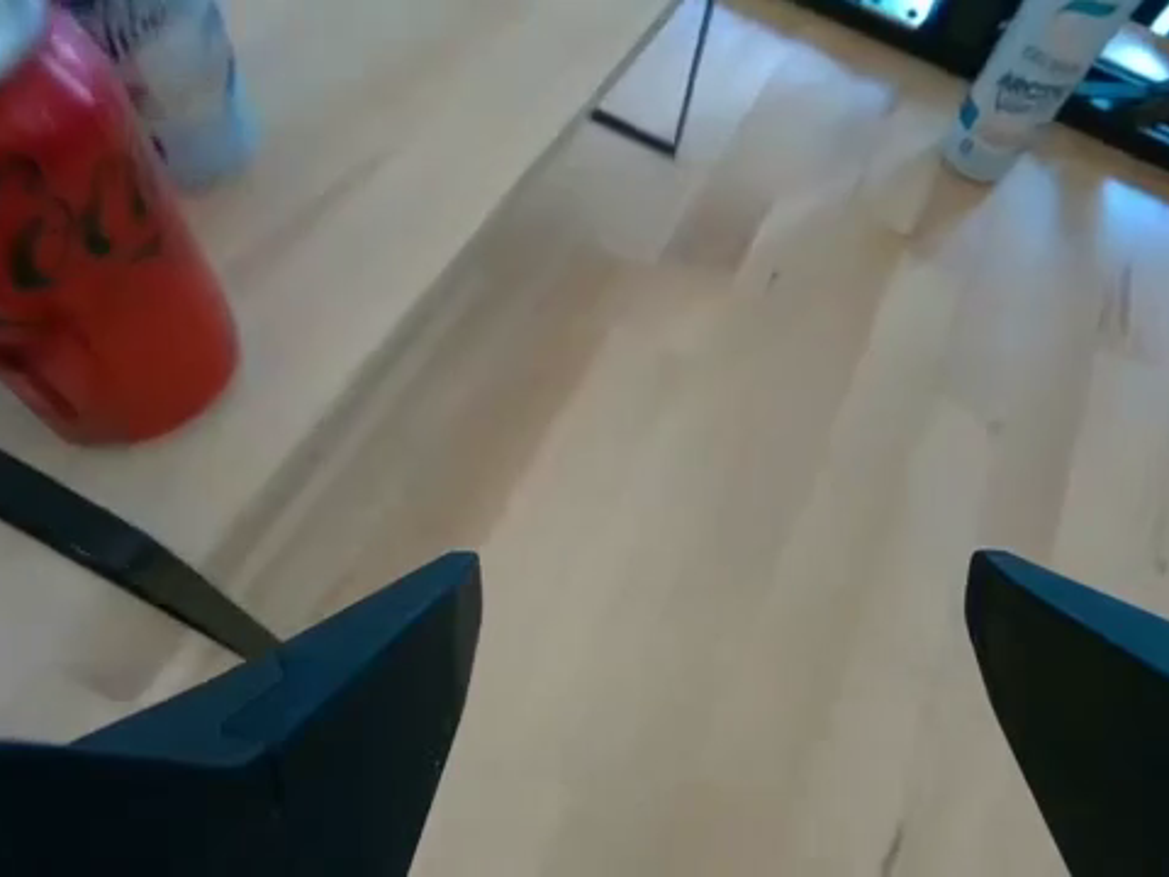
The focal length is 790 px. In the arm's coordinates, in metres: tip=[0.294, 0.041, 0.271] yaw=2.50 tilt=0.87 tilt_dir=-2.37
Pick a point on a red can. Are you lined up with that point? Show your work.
Red can: at (28, 247)
Going straight down, the gripper lands at: (557, 792)
Gap right in the picture ≈ -0.135 m
Gap up in the picture ≈ 0.082 m
Picture right, in the arm's axes = (cos(yaw), sin(yaw)) = (cos(2.50), sin(2.50)) = (-0.801, 0.598)
Picture up, in the arm's axes = (-sin(yaw), cos(yaw)) = (-0.598, -0.801)
Move = gap right * picture right + gap up * picture up = -0.135 * (-0.801, 0.598) + 0.082 * (-0.598, -0.801) = (0.059, -0.146) m
New position = tip + move = (0.294, 0.041) + (0.059, -0.146) = (0.353, -0.105) m
Length of the move = sqrt(0.059^2 + (-0.146)^2) = 0.157 m
Lined up (within 0.02 m)? 0.157 >= 0.02, so no
